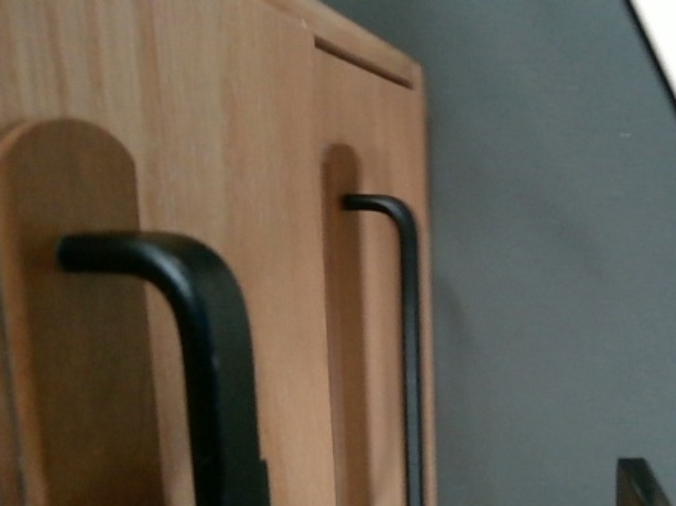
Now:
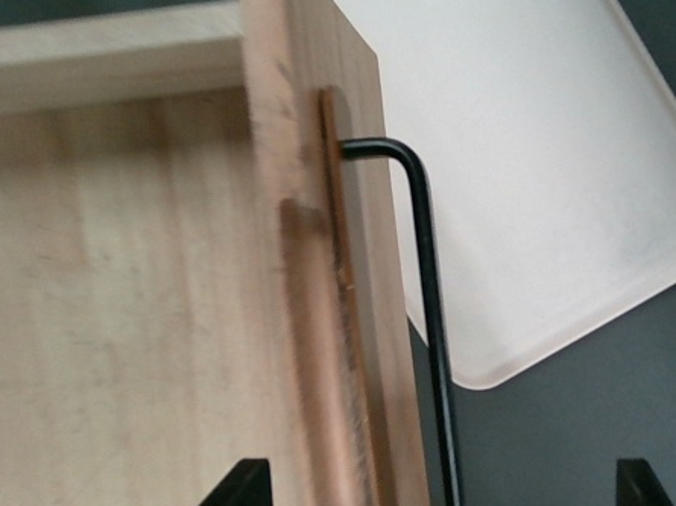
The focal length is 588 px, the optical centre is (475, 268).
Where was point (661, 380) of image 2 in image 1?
out of view
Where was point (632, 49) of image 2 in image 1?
out of view
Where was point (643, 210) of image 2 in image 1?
out of view
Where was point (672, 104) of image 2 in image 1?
out of view
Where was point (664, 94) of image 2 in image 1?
out of view
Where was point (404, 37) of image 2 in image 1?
out of view
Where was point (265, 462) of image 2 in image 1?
on the gripper
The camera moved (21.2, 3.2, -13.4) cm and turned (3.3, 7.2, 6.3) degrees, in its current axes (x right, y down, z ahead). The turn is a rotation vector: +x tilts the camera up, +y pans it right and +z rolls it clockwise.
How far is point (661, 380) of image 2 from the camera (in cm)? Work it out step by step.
Same point in image 1: out of view, so can't triangulate
Depth by eye ≈ 48.0 cm
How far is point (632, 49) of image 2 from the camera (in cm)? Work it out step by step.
Same point in image 1: out of view, so can't triangulate
Depth by eye ≈ 45.2 cm
